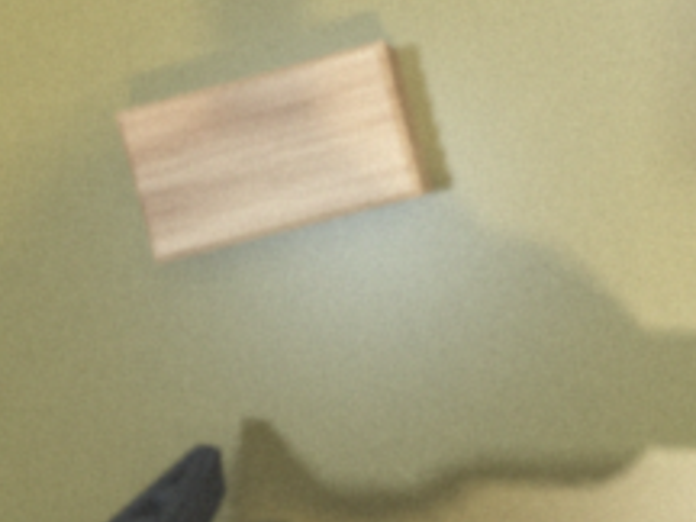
Input: How far is the block at (275, 153) from where the picture was taken?
(A) 33.9 centimeters
(B) 22.2 centimeters
(C) 14.5 centimeters
(D) 51.7 centimeters
Output: C
Input: Range to point (559, 307)?
(A) 15.2 centimeters
(B) 24.5 centimeters
(C) 9.4 centimeters
(D) 39.5 centimeters
Output: A
Input: Between point (346, 436) and the block at (275, 153), how far is it?
(A) 17.2 centimeters
(B) 30.8 centimeters
(C) 9.6 centimeters
(D) 5.4 centimeters
Output: D
Input: In this picture, how far from the camera is point (394, 178)?
(A) 55.3 centimeters
(B) 35.0 centimeters
(C) 22.2 centimeters
(D) 14.1 centimeters
Output: D
